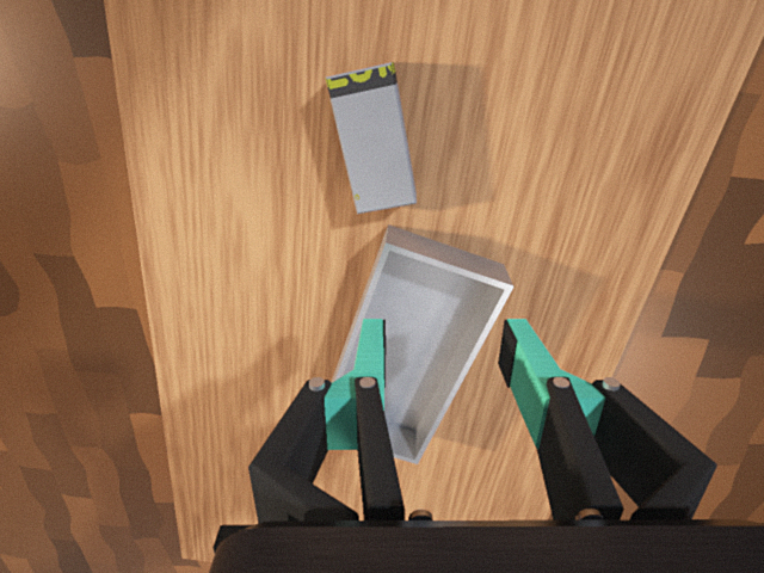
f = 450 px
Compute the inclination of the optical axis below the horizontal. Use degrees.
63 deg
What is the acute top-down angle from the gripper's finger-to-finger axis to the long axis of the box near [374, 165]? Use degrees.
78 deg
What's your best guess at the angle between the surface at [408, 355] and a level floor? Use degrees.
0 deg
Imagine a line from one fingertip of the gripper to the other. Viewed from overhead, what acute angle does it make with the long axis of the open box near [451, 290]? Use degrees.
72 deg
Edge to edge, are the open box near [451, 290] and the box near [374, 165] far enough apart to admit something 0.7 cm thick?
yep
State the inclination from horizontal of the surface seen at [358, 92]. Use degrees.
0 deg
